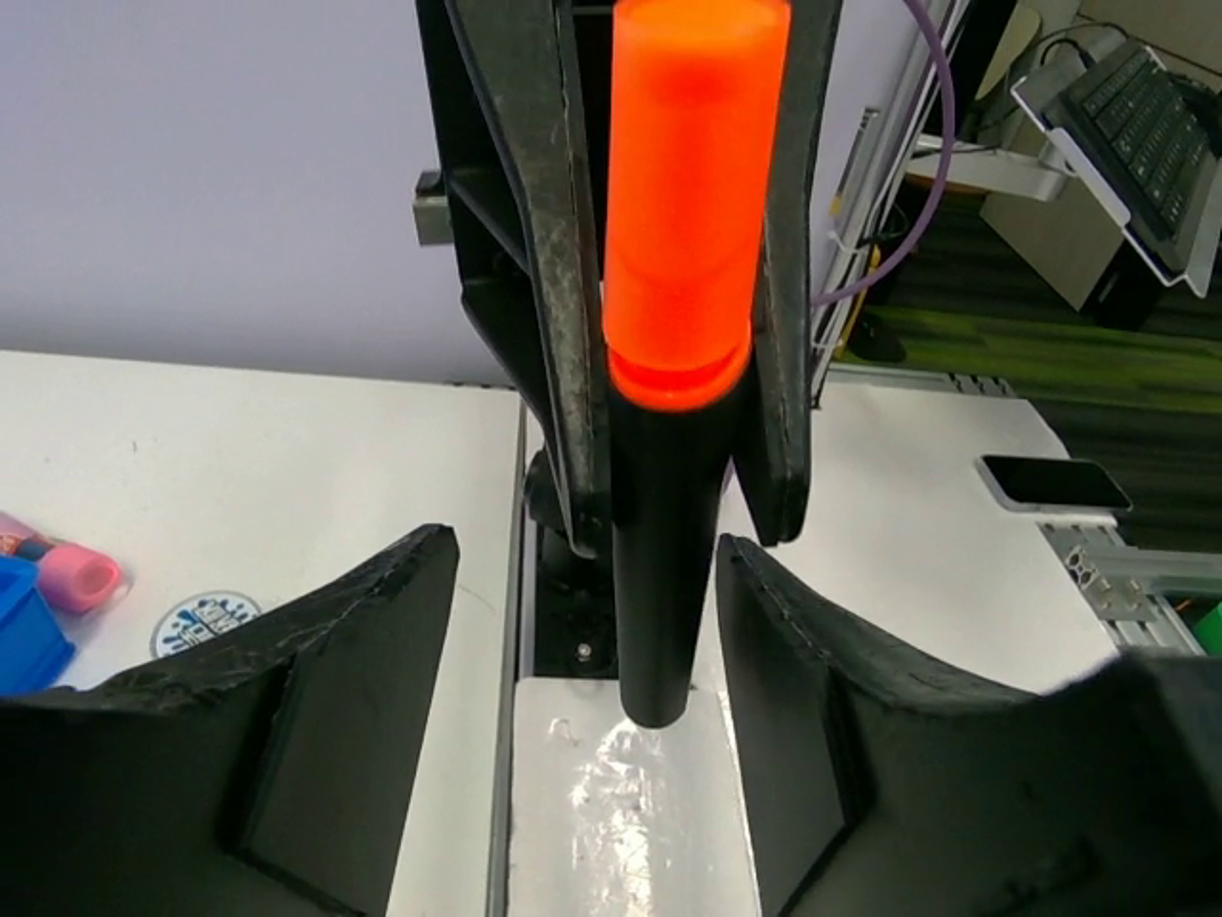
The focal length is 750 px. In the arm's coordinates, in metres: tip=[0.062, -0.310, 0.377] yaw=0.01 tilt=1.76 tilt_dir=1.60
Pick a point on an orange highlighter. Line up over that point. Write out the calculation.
Orange highlighter: pixel (697, 65)
Going straight down, the gripper lands: below the picture
Gap right in the picture ~ 0.001 m
Gap up in the picture ~ -0.040 m, after correcting for the viewing angle (in raw pixels, the point is above the landing spot)
Picture right, in the arm's axes = (cos(yaw), sin(yaw)) = (cos(0.01), sin(0.01)) = (1.000, 0.010)
Picture up, in the arm's axes = (-sin(yaw), cos(yaw)) = (-0.010, 1.000)
Move = gap right * picture right + gap up * picture up = 0.001 * (1.000, 0.010) + (-0.040) * (-0.010, 1.000) = (0.001, -0.040) m
New position = tip + move = (0.062, -0.310) + (0.001, -0.040) = (0.063, -0.350) m
Length of the move = sqrt(0.001**2 + (-0.040)**2) = 0.040 m
Lined up already (within 0.02 m)? 0.040 >= 0.02, so no
